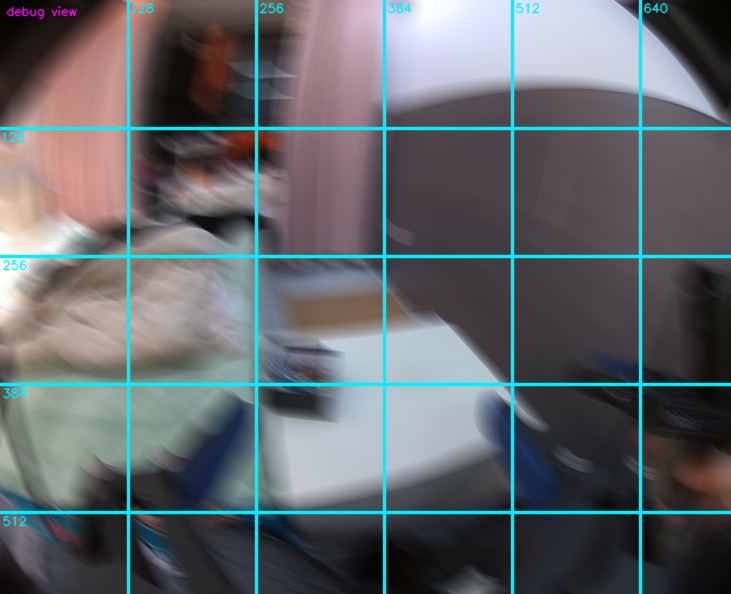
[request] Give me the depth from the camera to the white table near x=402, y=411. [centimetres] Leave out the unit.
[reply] 44.6
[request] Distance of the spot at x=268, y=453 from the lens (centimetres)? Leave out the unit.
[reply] 35.8
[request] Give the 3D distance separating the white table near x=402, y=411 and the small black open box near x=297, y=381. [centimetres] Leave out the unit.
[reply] 18.0
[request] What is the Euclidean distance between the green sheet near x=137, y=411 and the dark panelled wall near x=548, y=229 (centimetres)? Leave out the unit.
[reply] 108.8
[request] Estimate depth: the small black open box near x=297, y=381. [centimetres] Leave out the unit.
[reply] 44.8
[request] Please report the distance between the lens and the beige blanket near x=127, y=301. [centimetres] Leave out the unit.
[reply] 51.8
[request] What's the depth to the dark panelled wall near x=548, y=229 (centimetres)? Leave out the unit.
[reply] 68.2
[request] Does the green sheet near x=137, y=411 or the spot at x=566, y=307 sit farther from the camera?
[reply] spot at x=566, y=307
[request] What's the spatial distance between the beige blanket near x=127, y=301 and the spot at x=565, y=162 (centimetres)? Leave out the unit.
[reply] 123.7
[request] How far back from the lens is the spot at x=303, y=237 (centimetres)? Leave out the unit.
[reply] 179.8
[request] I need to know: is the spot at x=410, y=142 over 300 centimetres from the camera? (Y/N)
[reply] N
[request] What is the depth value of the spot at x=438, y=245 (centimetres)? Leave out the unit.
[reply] 126.4
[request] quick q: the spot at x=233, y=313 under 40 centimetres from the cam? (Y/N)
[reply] N
